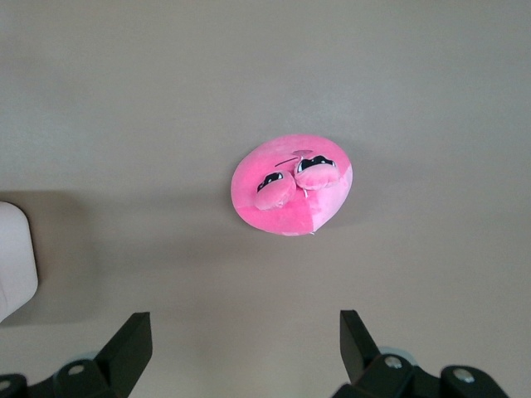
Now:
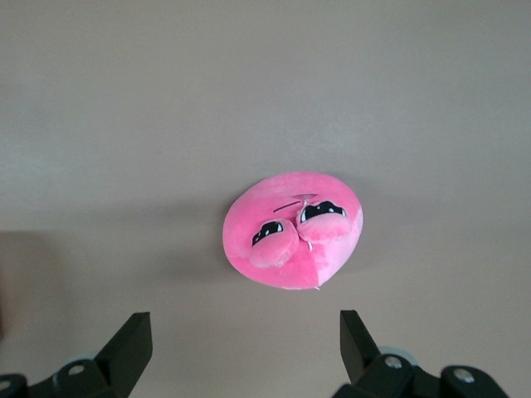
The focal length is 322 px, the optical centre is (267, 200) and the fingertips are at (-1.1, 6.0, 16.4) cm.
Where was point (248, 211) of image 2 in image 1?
[253, 166]
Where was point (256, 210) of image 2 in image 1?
[260, 165]
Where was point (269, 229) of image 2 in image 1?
[271, 178]
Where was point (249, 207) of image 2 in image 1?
[254, 164]
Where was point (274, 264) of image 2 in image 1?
[275, 205]
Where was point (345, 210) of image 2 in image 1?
[335, 162]
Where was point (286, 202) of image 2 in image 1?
[286, 158]
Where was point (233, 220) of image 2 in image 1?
[240, 176]
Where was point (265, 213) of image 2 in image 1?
[268, 167]
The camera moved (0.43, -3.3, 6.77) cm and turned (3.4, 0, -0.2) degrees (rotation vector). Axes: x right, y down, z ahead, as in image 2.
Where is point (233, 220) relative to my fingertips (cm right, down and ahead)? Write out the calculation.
Same point in image 1: (240, 176)
Lens distortion: small
Corrected for the turn = (240, 176) rotated by (-3.4, 0, 0.2) degrees = (240, 195)
Shift in y = 195 - 220 = -25 px
Pixels from centre = 195 - 200 = -5 px
Depth = (focal length · move down - pixels from centre · move ahead) / shift = (322 · (-3.3) - (-5) · 6.77) / (-25) = (-1062.6 - (-33.85)) / (-25) = -1028.75 / (-25) = 41.1 cm
Right of the camera = (x - centre x) · depth / focal length = (233 - 267) · 41.1 / 322 = -4.3 cm
Down from the camera = (y - centre y) · depth / focal length = (220 - 200) · 41.1 / 322 = 2.6 cm
From the fingertips = (right, down, depth) - fingertips = (-4.3, 2.6, 41.1) - (-1.1, 6.0, 16.4) = (-3.2, -3.4, 24.7) cm
Between the fingers? no
